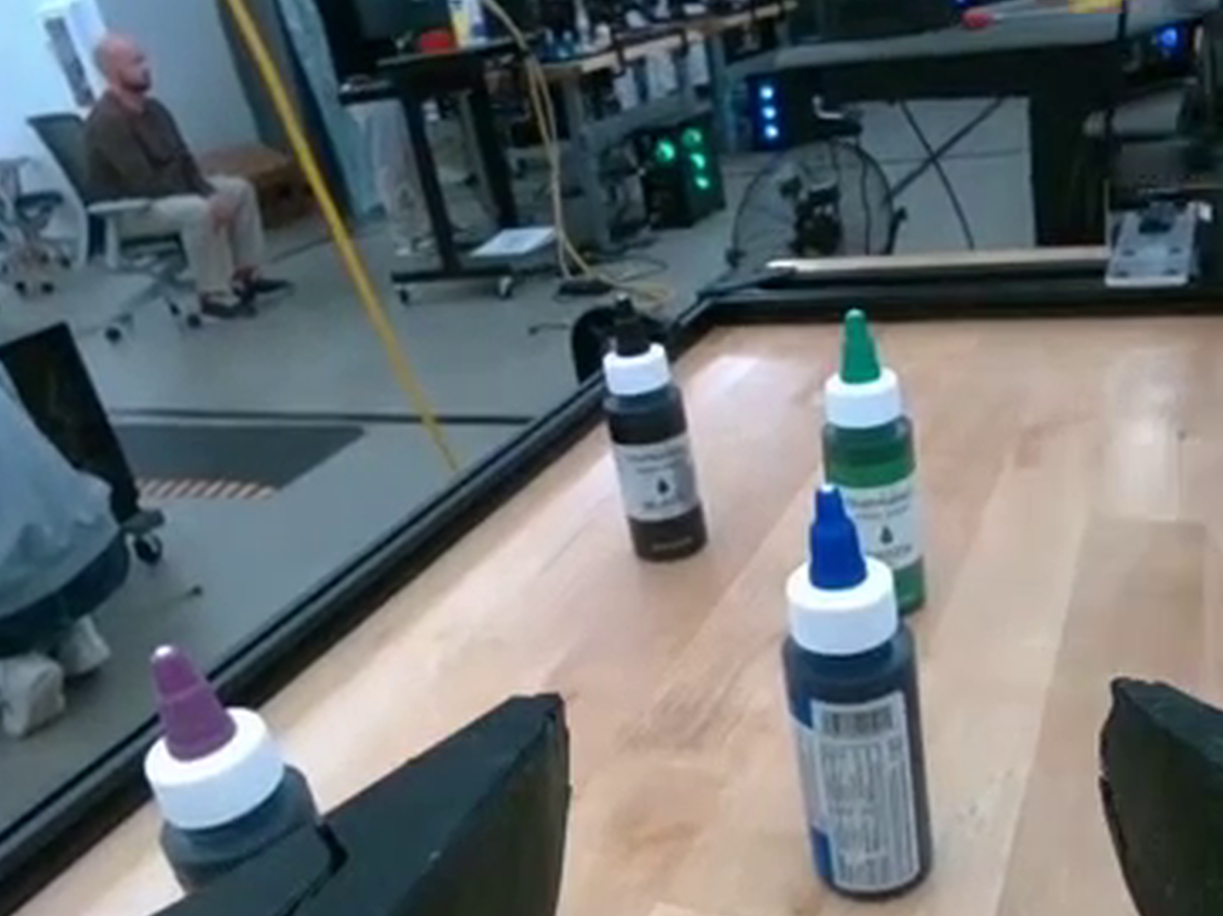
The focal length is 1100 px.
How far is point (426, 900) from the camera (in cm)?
6.8
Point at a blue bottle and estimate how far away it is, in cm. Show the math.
Position in the image: (843, 715)
Endpoints: (786, 699), (914, 685)
Size in pixels = sqrt((914 - 786)**2 + (699 - 685)**2) = 129 px
Real size ~ 3.3 cm
Distance from the camera = focal length * real size / size in pixels = 1100 * 3.3 / 129 = 28.1 cm
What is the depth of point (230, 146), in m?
5.027
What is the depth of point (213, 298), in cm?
451.3
